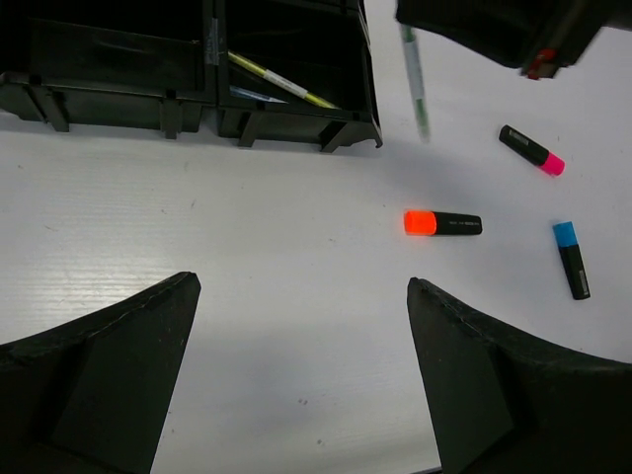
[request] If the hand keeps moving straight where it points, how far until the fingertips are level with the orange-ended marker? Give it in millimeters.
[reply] 209 mm
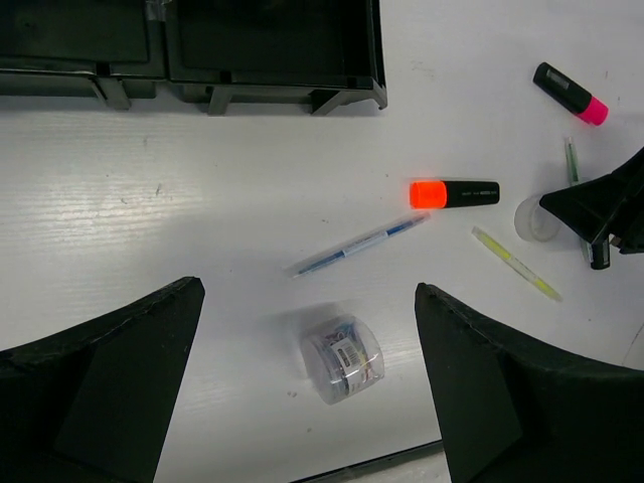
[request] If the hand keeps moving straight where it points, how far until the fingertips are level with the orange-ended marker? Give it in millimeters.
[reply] 200 mm
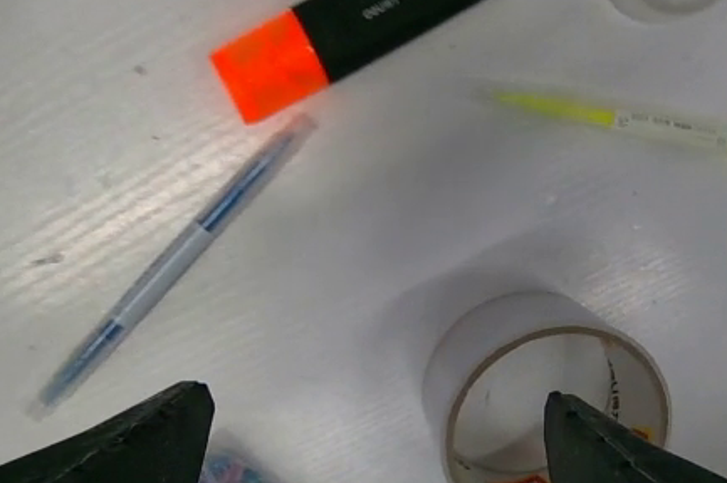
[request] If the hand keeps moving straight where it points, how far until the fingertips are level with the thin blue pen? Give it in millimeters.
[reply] 96 mm
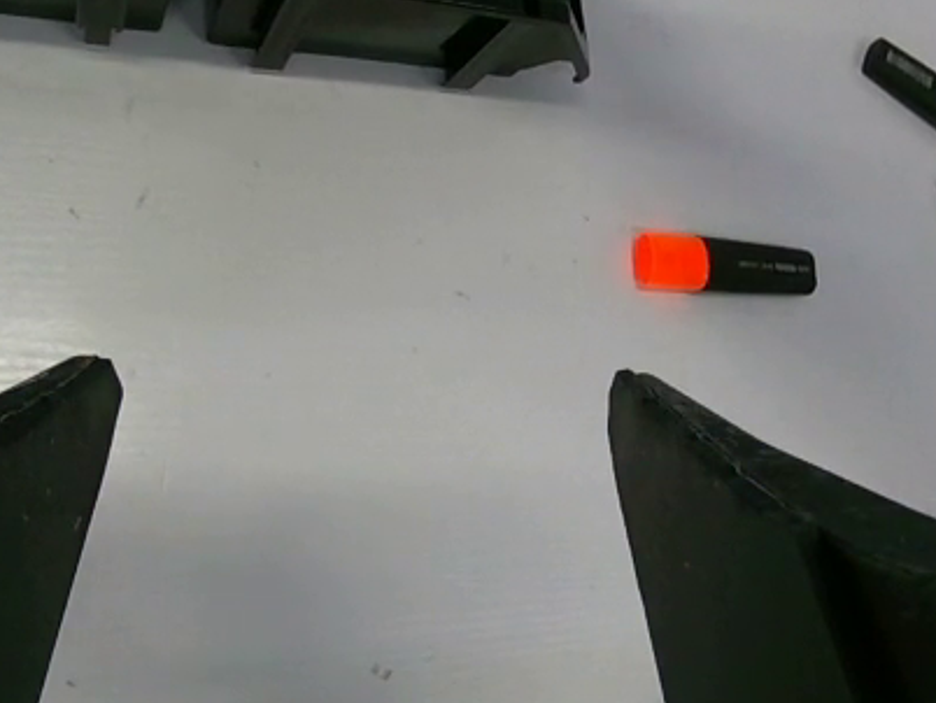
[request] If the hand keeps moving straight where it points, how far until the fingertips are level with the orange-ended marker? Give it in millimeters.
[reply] 201 mm
